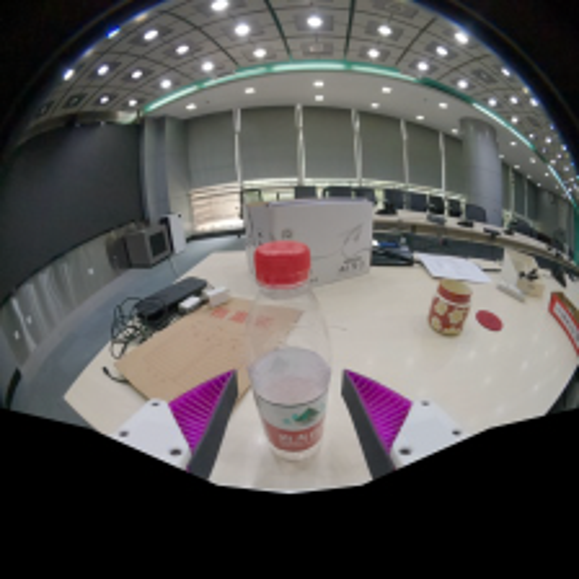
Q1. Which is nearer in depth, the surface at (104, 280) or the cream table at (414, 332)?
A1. the cream table at (414, 332)

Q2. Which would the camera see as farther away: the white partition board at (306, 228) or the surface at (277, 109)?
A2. the surface at (277, 109)

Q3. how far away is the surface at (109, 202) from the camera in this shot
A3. 255 centimetres

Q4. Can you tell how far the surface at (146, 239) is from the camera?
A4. 306 centimetres

